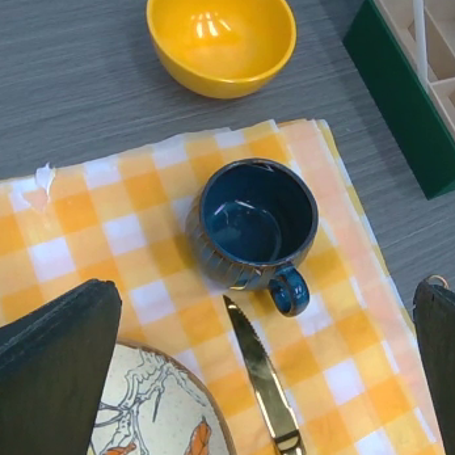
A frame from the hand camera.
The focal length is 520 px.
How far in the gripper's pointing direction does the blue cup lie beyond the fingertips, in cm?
17.0
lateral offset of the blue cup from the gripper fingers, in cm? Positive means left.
1.2
